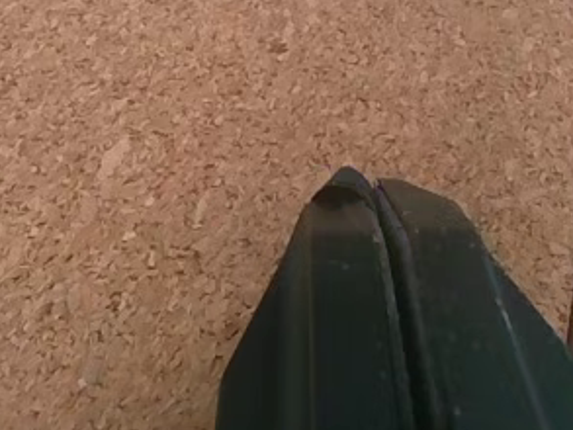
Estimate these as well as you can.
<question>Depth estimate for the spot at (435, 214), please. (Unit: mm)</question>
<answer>87 mm</answer>
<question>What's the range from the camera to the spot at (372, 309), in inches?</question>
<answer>2.8 in</answer>
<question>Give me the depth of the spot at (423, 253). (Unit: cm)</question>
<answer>7.8 cm</answer>
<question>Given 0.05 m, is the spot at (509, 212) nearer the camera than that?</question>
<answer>no</answer>
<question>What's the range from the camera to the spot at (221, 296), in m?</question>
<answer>0.104 m</answer>
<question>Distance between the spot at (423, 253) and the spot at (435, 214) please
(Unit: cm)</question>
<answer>1.0 cm</answer>
